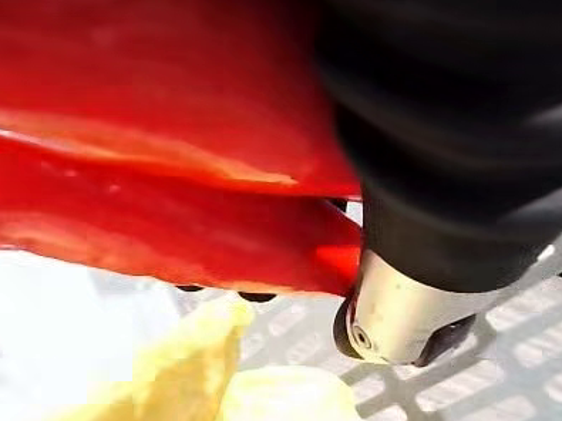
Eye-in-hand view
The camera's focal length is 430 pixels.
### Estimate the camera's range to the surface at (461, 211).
6.4 centimeters

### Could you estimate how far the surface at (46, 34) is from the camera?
5.8 centimeters

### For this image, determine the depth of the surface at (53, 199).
7.6 centimeters

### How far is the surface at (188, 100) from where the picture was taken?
6.6 centimeters

